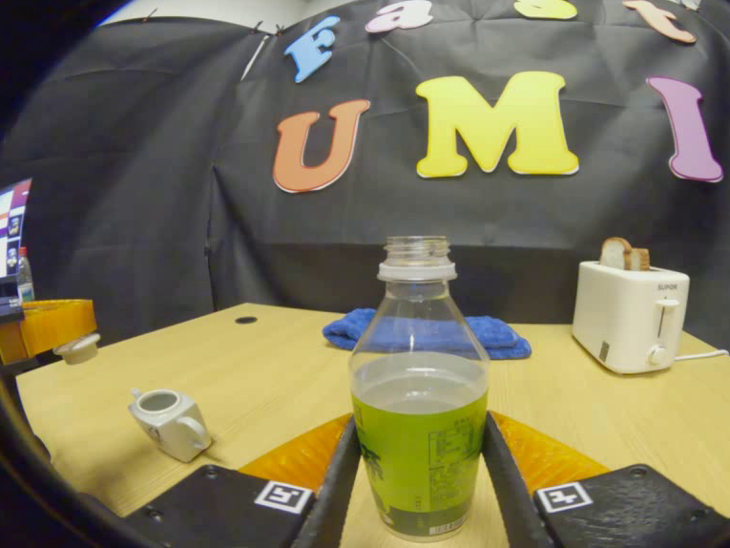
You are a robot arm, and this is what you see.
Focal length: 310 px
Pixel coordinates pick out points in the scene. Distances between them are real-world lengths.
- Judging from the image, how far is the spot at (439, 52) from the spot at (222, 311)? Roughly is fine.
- 102 cm
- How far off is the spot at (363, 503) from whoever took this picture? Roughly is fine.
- 16 cm
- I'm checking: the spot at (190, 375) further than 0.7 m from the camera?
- Nope
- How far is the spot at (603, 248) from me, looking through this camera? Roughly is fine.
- 41 cm
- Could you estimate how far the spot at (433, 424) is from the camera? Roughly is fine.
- 10 cm
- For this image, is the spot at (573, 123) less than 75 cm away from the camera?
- Yep
